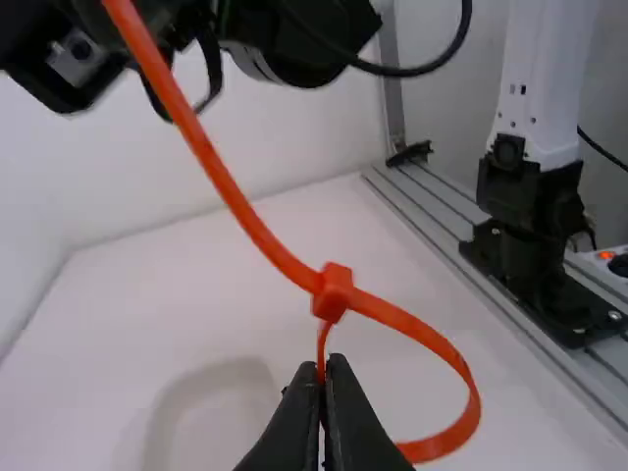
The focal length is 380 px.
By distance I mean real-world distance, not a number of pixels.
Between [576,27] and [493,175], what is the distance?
5.24 inches

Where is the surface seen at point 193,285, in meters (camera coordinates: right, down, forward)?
(-0.217, 0.077, 0.645)

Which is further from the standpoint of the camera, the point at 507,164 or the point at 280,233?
the point at 280,233

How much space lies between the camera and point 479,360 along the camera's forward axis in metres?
0.407

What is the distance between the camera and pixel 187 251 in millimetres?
754

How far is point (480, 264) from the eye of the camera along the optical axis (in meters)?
0.480

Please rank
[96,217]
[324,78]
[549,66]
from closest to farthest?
[324,78]
[549,66]
[96,217]

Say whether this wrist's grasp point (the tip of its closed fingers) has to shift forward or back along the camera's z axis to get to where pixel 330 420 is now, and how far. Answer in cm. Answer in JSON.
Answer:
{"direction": "back", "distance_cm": 2.7}

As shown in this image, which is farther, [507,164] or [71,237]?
[71,237]

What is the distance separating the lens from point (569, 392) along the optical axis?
35.6 cm

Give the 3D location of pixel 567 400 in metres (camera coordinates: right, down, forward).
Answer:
(0.226, 0.149, 0.350)

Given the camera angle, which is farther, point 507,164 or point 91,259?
point 91,259

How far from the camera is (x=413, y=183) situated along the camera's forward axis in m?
0.738

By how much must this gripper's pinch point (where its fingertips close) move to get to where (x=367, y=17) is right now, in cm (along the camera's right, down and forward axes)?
(2.5, -15.8, 11.7)

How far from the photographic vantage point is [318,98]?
0.833 m

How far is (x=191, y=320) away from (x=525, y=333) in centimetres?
44.1

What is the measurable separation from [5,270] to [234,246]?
389 mm

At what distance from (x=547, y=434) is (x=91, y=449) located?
0.453m

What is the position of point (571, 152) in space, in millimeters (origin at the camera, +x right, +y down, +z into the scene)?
(226, -79, 344)

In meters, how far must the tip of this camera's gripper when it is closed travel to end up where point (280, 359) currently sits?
0.389

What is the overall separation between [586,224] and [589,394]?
16.0cm

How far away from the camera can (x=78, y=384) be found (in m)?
0.496

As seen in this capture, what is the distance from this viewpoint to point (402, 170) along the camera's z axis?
0.803 m

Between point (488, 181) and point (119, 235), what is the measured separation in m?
0.808

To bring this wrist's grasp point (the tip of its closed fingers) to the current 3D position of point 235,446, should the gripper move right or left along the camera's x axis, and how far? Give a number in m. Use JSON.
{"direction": "left", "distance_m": 0.086}

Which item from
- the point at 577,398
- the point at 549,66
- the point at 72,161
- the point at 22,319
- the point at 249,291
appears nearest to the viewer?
the point at 549,66

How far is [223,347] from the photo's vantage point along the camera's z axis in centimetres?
50.2
